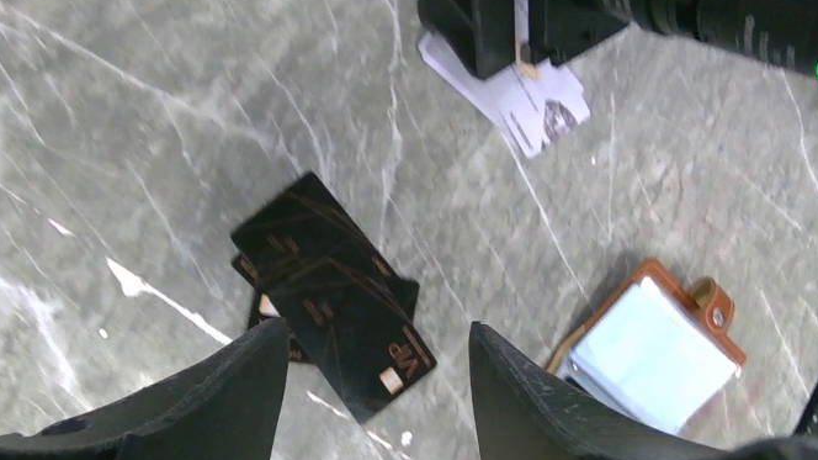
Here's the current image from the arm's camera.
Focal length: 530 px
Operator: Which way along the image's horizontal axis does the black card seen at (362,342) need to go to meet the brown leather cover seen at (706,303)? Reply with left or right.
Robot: right
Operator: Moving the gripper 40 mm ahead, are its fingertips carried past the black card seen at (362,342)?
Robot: no
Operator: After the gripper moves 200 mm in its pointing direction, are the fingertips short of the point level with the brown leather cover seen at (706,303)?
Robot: no
